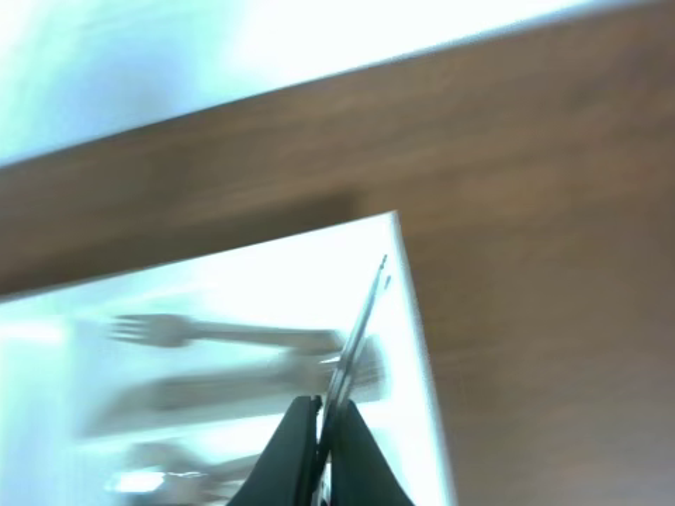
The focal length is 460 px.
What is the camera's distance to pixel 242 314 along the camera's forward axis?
352 millimetres

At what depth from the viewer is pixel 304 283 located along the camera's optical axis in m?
0.337

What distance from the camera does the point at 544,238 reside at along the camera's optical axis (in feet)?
1.043

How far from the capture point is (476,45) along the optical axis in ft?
1.169

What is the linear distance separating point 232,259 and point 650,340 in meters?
0.274

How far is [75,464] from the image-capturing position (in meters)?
0.326

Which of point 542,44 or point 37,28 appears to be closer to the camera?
point 37,28

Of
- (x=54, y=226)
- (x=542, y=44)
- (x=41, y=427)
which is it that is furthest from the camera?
(x=54, y=226)

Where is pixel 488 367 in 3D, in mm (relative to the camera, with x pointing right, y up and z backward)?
(101, -77, -310)

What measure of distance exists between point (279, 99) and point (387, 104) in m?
0.094

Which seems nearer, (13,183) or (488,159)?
(488,159)

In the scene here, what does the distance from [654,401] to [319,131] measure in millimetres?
296

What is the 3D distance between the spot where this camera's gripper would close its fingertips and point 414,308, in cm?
24.2

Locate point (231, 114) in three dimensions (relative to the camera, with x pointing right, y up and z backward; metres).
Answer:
(-0.094, 0.122, -0.398)

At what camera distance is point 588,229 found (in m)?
0.312

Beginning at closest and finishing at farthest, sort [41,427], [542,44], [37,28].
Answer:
[37,28] → [542,44] → [41,427]

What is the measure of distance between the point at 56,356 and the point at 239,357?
14.8 centimetres

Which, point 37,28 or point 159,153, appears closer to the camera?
point 37,28

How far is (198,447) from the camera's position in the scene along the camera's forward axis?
33.9cm

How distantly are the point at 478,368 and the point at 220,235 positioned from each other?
0.224 metres

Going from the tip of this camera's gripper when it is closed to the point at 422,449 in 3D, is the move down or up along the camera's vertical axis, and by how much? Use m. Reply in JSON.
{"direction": "down", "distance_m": 0.077}

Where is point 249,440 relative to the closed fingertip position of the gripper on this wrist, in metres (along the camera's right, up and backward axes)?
(-0.061, -0.104, -0.238)

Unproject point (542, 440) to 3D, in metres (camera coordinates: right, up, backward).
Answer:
(0.130, -0.120, -0.295)

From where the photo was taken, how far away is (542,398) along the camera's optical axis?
29.9cm

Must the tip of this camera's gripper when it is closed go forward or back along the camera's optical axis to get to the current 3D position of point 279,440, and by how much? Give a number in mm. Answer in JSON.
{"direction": "back", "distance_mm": 23}

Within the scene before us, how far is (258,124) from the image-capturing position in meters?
0.390

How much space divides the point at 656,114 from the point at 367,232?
0.703 ft
